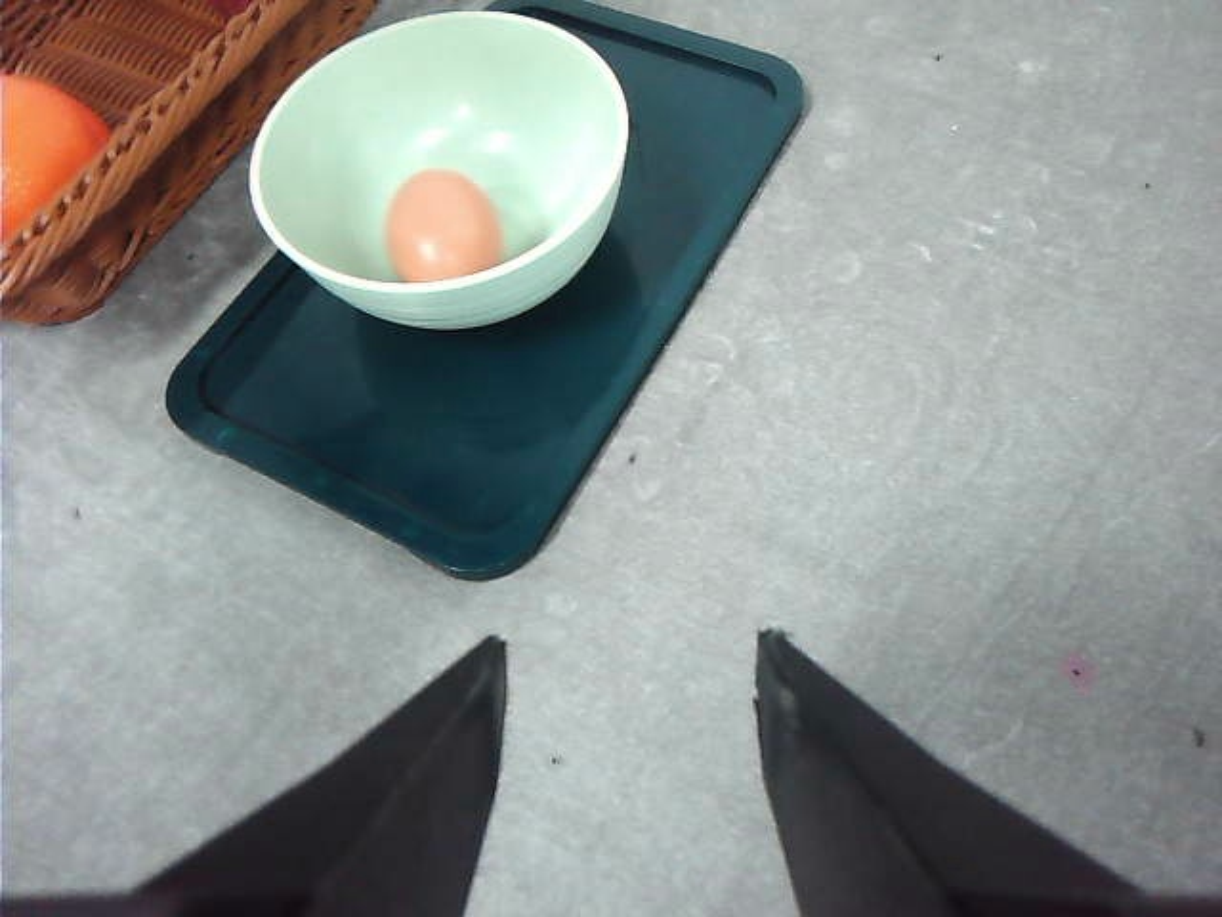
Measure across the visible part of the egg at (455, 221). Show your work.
Physical size: about 4.0 cm
Endpoints: (387, 232), (494, 216)
Size in pixels = sqrt((494 - 387)^2 + (232 - 216)^2) = 108 px
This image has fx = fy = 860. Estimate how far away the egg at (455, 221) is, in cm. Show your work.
Distance from the camera = focal length * physical size / size in pixels = 860 * 4.0 / 108 = 31.9 cm
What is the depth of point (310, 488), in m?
0.31
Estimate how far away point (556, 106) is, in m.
0.34
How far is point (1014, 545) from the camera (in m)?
0.29
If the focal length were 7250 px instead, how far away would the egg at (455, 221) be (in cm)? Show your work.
Distance from the camera = focal length * physical size / size in pixels = 7250 * 4.0 / 108 = 268.5 cm
